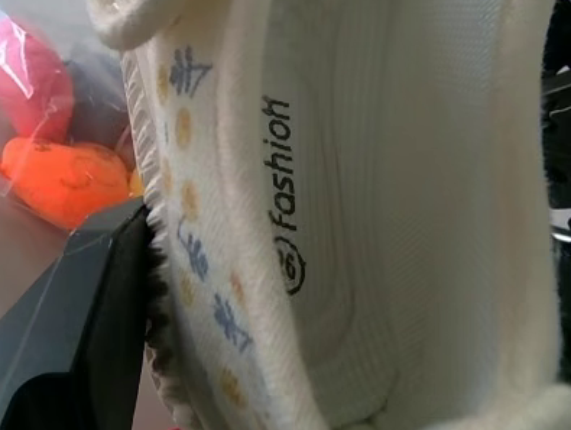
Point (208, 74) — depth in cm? 6.3
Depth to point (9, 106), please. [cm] 30.8
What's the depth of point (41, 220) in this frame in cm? 32.1
